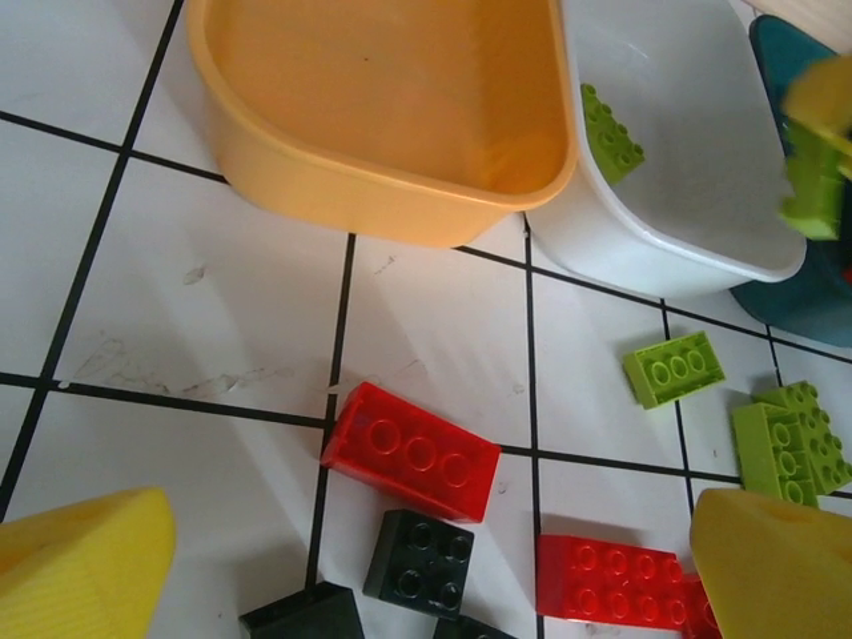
Prompt: Does the white container at (x=690, y=225) appear to the left or to the right of the orange tray at (x=406, y=120) in the frame?
Response: Right.

Prompt: Which horizontal direction in the frame leads the dark teal container at (x=808, y=305) to the orange tray at (x=406, y=120)?
Response: Left.

Prompt: Tell me whether the white container at (x=690, y=225) needs to go down or up in the image to reach the orange tray at (x=406, y=120).
Response: Up.

Prompt: From what you can see on screen, is the orange tray at (x=406, y=120) up or down from the dark teal container at (x=808, y=305)?
Response: Up.

Prompt: If we drive the gripper forward 100 millimeters, do the fingertips stop short of the point where they'd be even with the orange tray at (x=406, y=120)? (yes/no)
Response: Yes.

Prompt: If the camera-carrying gripper advances 90 millimeters, do the fingertips stop short of the point even with the dark teal container at (x=808, y=305)? (yes/no)
Response: Yes.

